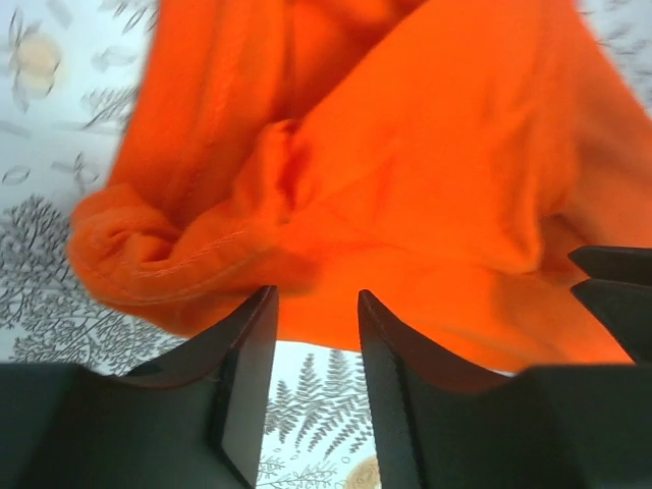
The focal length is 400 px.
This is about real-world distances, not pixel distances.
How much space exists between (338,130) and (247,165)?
0.117 feet

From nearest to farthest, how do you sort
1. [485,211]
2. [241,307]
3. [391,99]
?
[241,307], [391,99], [485,211]

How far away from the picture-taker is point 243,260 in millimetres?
112

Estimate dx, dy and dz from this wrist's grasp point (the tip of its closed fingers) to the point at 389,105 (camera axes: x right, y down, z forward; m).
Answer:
(0.030, -0.074, 0.008)

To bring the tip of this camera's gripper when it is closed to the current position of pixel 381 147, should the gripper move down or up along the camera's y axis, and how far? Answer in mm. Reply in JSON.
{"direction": "up", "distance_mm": 58}

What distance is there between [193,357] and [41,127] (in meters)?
0.095

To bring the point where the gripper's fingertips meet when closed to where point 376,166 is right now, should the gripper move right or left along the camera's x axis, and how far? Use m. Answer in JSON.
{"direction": "right", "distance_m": 0.025}

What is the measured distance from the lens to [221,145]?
0.145 m

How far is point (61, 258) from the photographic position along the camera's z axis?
0.459 ft

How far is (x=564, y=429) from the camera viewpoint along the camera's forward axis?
3.0cm

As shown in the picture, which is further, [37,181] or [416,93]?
[416,93]

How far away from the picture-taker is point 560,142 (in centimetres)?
22.2

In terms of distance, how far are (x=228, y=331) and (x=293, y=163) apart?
6.4 centimetres

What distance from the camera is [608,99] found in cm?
24.9

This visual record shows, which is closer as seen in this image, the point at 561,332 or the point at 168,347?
the point at 168,347

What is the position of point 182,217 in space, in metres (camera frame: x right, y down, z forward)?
(-0.050, -0.011, 0.149)

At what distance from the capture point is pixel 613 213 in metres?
0.293

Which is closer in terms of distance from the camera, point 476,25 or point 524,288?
point 476,25

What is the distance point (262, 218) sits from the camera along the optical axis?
0.115 meters

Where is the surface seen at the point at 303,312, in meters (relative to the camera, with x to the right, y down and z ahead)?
(-0.007, 0.029, 0.181)

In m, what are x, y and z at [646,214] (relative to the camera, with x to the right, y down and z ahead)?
(0.261, -0.027, 0.313)

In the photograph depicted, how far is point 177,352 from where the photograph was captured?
3.32 inches

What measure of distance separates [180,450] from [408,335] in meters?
0.058

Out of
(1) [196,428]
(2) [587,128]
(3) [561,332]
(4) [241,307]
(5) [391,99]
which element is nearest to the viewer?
(1) [196,428]

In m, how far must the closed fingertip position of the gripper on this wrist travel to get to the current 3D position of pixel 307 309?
0.033

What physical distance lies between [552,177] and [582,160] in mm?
53
